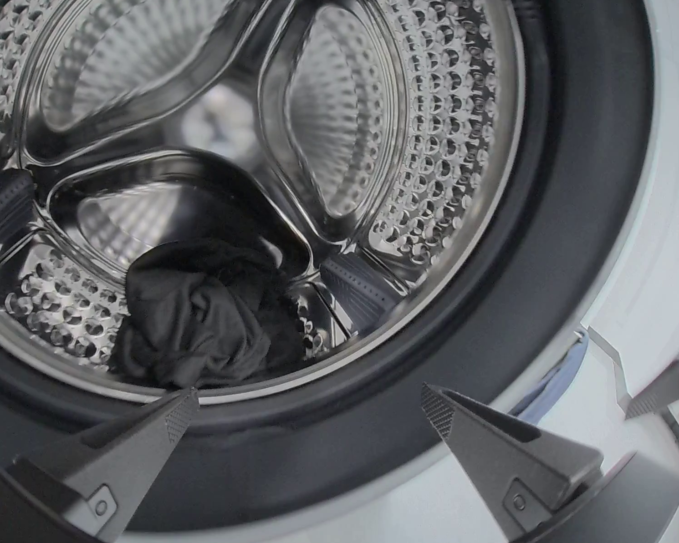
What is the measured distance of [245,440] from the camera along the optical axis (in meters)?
0.105

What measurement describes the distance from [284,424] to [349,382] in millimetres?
46

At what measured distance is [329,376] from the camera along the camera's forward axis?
14.6 cm

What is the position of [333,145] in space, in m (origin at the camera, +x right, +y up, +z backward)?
(-0.004, 0.167, -0.293)

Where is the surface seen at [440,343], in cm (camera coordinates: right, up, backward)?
(6.3, -4.4, -14.0)

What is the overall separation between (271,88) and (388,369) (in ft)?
0.920

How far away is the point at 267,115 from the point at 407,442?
0.299m

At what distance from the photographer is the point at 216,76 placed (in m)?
0.172

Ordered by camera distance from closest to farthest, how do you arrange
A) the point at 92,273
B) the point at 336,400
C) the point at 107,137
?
the point at 336,400 < the point at 107,137 < the point at 92,273

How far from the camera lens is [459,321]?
0.140 metres

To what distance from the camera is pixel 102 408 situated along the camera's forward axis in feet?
0.227

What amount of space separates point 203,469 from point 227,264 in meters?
0.192

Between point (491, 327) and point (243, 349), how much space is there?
16.7 centimetres

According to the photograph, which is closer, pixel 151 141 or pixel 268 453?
pixel 268 453

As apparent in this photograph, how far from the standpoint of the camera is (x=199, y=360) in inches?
5.32

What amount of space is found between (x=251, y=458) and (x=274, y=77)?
32.2 cm

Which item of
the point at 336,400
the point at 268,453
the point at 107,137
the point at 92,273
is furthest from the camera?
the point at 92,273

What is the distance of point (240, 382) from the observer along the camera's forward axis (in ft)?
0.471

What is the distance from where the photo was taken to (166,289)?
168 mm

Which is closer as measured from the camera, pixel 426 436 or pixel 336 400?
pixel 426 436

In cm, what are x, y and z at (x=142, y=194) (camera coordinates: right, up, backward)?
(-21.9, 9.0, -20.4)

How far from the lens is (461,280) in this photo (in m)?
0.148
